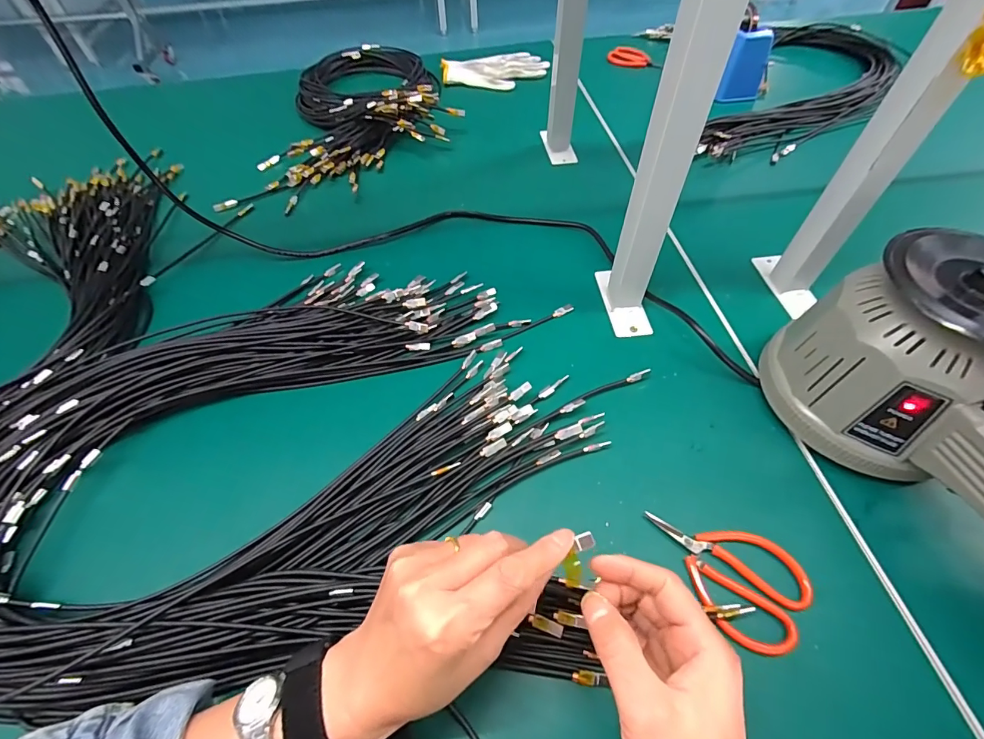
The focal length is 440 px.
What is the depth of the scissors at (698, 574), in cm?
31.6
